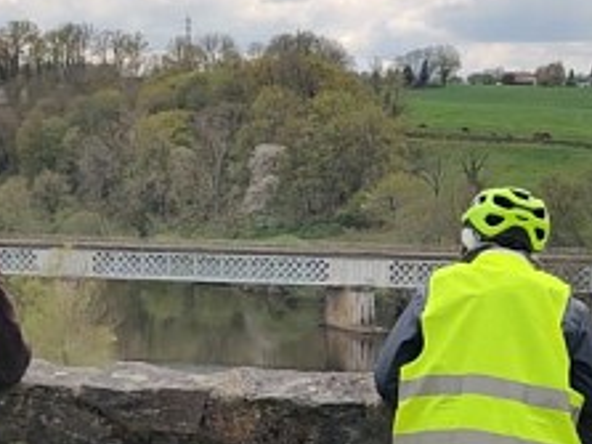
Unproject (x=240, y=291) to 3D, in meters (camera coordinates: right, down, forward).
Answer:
(-2.70, 3.42, 68.60)

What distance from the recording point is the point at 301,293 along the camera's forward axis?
6722cm

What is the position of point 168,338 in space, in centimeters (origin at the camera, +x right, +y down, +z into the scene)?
(-543, 504, 5997)

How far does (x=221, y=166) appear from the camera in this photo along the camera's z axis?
74.4 m

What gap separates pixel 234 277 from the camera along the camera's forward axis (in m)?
63.8

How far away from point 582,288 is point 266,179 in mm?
30321

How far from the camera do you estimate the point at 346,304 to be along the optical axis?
194ft

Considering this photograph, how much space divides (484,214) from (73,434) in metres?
1.28

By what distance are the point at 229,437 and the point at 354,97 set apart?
7603cm

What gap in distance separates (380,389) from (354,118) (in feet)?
234

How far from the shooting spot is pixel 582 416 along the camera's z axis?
3.56 meters

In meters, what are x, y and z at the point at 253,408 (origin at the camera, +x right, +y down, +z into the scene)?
(-0.11, 0.51, 3.77)

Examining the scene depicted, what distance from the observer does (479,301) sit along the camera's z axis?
10.5 feet

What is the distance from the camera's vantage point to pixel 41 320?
3946 cm

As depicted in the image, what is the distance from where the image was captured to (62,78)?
81597 mm

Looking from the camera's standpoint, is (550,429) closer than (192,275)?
Yes

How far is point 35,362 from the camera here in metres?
4.11

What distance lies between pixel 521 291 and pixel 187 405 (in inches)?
41.3

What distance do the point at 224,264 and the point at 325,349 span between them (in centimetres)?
714
